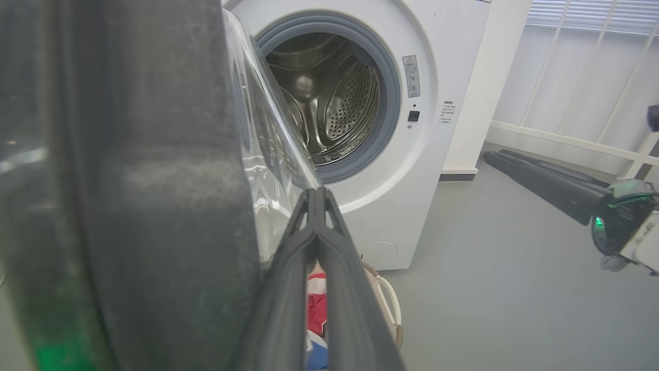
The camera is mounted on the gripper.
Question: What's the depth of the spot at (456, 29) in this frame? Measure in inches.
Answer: I'd estimate 18.1 inches.

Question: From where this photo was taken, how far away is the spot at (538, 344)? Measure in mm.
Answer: 609 millimetres or so.

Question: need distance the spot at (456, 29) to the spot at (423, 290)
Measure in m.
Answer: ~0.665 metres

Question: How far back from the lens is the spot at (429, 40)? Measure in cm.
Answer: Around 46.0 centimetres.

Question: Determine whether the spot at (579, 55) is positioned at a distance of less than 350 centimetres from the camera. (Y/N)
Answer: Y

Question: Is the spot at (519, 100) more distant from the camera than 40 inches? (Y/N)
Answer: Y

